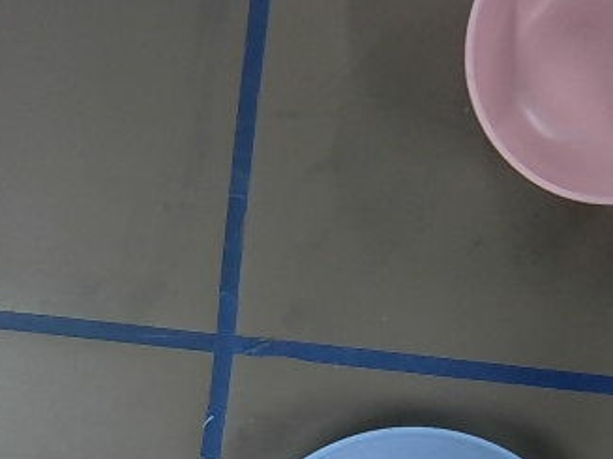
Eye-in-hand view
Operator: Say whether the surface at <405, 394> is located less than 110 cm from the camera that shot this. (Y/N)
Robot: Y.
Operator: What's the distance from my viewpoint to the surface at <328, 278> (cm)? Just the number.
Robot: 45.2
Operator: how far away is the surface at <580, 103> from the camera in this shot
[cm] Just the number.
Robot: 44.2
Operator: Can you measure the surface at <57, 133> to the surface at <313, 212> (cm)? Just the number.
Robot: 13.7
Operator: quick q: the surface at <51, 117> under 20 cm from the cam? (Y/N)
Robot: N.
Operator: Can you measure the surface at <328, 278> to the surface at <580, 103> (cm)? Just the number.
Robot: 15.1
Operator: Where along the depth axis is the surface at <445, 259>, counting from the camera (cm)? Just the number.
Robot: 45.4
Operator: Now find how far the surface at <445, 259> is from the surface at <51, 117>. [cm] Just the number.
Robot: 21.5
